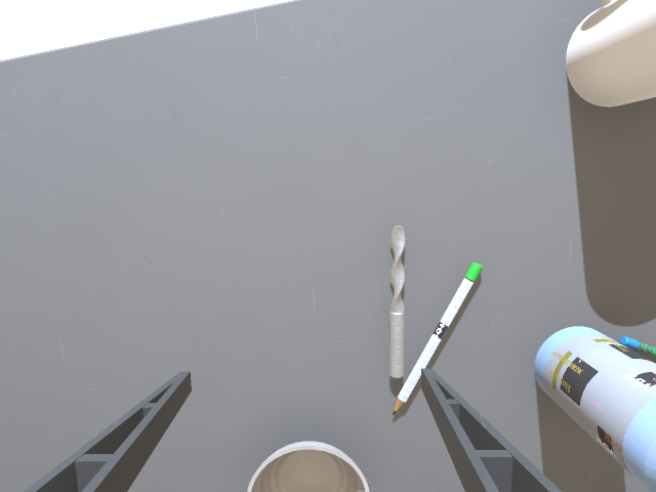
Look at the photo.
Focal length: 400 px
The bowl at (309, 470) sits 33.3 cm from the camera.
The pencil at (438, 334) sits 31.0 cm from the camera.
The surface at (132, 219) sits 29.8 cm from the camera.
The surface at (414, 92) sits 28.7 cm from the camera.
The surface at (237, 470) sits 33.6 cm from the camera.
